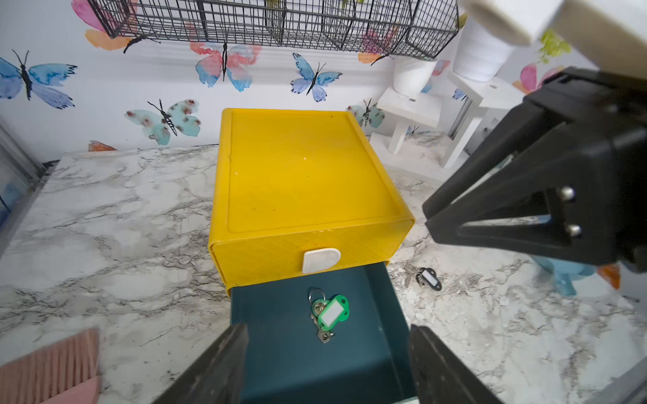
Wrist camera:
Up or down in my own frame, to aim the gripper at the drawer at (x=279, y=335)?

For pointing at the drawer at (x=279, y=335), the required vertical shift in the gripper frame is down.

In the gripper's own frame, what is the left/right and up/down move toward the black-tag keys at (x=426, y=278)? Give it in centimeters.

In the gripper's frame, pointing the fingers straight at the black-tag keys at (x=426, y=278) calls for a shift of 19.1 cm right and 22.5 cm down.

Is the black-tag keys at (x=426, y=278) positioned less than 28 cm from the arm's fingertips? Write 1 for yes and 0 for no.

0

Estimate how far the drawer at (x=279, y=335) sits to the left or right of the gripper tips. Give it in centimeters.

To be in line with the drawer at (x=279, y=335), the fingertips should slide 5.5 cm left.

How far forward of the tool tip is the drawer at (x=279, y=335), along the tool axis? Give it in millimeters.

To be level with the drawer at (x=279, y=335), the gripper must still advance 112 mm.

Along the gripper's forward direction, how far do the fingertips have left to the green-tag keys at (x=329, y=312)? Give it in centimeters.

Along the tool axis, the green-tag keys at (x=329, y=312) sits beyond the tool tip by 13.6 cm.

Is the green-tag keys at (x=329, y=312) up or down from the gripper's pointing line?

To aim directly at the green-tag keys at (x=329, y=312), the end effector must shift, in its own frame, down.

